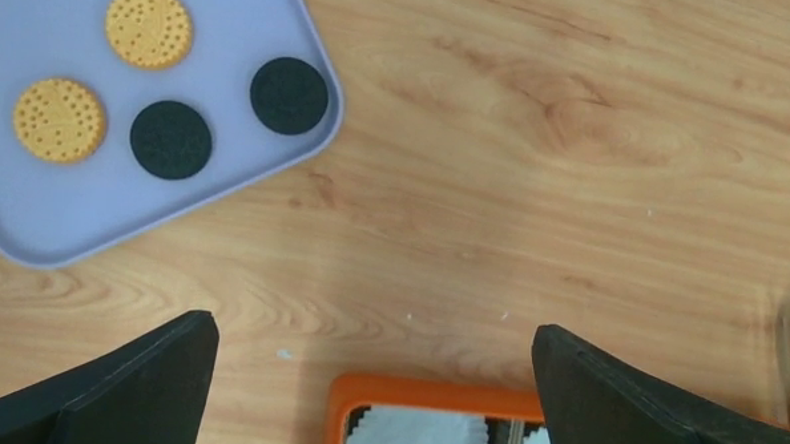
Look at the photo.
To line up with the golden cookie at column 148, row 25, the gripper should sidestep left.
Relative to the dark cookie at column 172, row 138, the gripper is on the right.
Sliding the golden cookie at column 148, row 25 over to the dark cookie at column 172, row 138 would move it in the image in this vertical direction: down.
